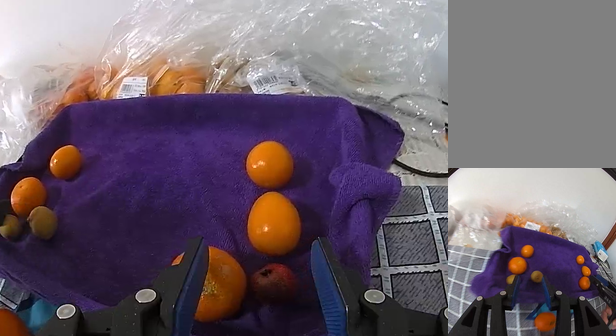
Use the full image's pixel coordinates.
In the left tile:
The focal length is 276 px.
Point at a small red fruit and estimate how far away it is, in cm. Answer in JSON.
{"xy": [275, 281], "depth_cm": 13.0}
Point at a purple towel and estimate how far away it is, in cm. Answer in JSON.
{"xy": [174, 156], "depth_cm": 23.6}
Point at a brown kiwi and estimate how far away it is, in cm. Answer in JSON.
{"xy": [42, 221], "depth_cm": 16.4}
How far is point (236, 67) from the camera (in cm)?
27.6
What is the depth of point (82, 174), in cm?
22.8
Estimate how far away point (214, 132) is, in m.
0.250
